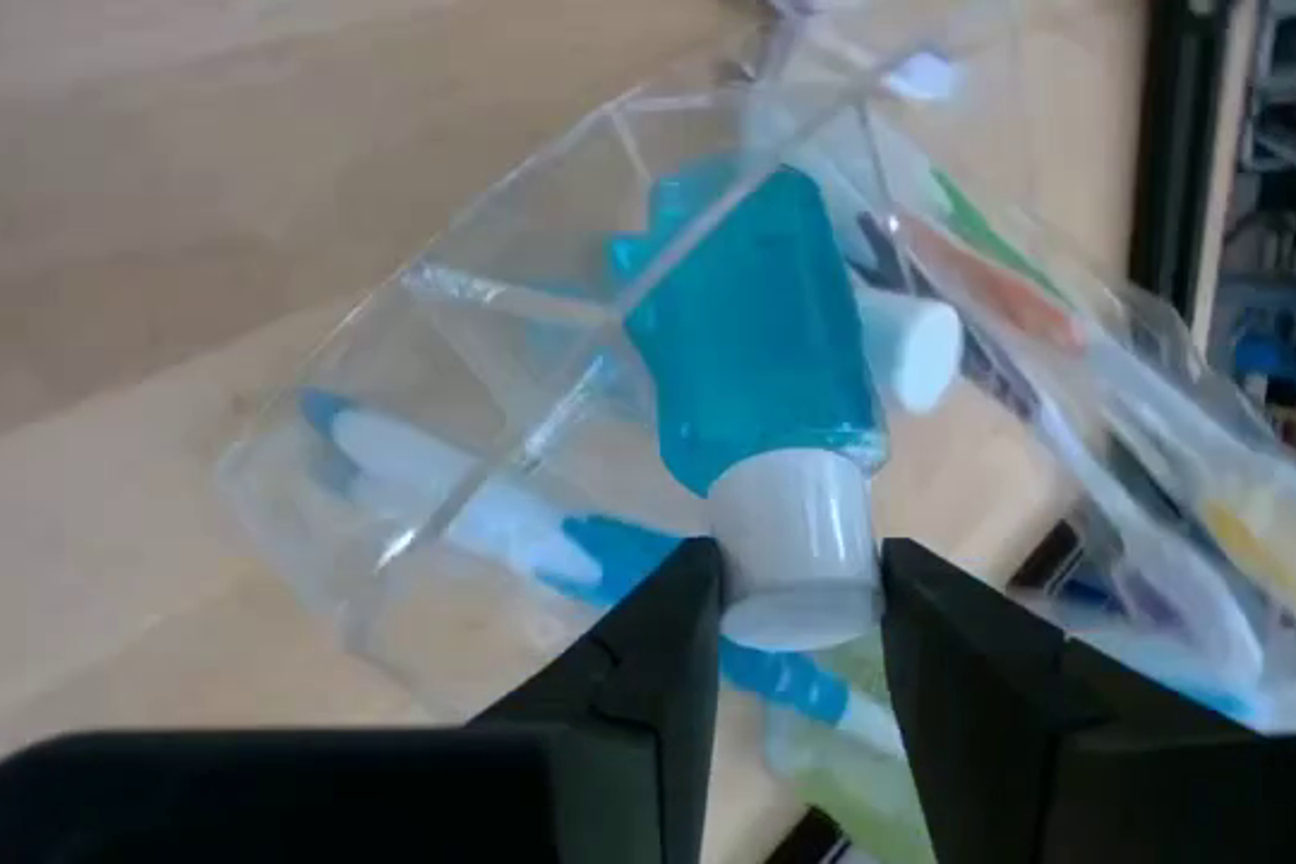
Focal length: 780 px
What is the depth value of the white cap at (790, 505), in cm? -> about 10.1 centimetres
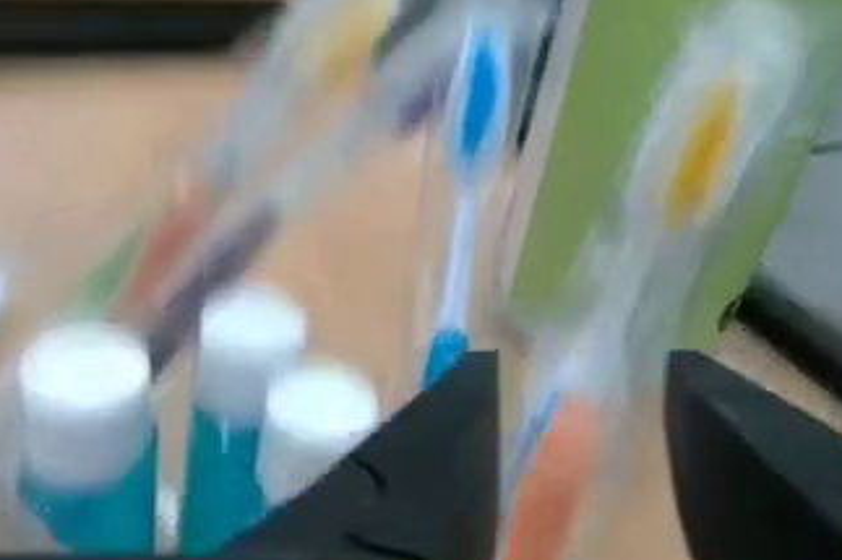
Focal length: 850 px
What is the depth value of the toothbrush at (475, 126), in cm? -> about 17.5 centimetres
